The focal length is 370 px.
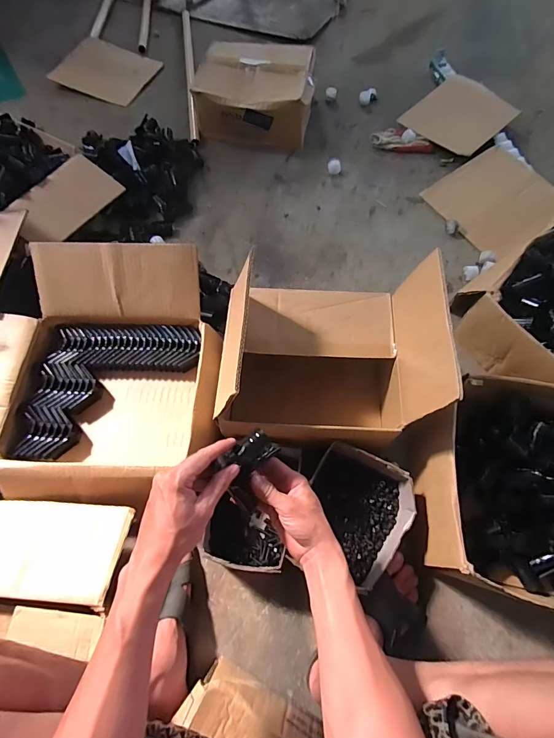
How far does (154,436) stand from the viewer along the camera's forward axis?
0.672 meters

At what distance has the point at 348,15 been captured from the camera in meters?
1.420

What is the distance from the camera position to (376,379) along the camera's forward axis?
2.518ft

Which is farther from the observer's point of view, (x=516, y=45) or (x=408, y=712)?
(x=516, y=45)

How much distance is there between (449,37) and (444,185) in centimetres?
75.4

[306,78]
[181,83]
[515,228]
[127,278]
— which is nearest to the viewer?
[127,278]

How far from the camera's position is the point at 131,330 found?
0.731 m

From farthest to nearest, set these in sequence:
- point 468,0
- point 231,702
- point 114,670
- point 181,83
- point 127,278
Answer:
1. point 468,0
2. point 181,83
3. point 127,278
4. point 231,702
5. point 114,670

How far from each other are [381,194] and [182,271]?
65.2 cm

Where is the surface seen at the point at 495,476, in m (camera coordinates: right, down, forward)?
(0.372, 0.182, 0.632)

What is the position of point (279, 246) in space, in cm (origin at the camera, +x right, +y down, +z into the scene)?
(0.7, -31.7, 96.2)

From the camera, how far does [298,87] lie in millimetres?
1039

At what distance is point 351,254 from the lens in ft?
3.099

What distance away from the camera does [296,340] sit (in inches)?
27.26

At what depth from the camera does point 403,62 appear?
4.185ft

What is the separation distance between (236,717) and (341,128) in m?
1.388

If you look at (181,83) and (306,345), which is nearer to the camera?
(306,345)

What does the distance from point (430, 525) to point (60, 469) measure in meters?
0.604

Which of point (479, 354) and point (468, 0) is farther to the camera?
point (468, 0)

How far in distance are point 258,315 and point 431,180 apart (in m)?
0.734

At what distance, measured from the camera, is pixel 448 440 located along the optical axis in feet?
2.035

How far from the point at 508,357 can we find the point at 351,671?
631mm

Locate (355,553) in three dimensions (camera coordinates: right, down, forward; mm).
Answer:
(135, 315, 636)
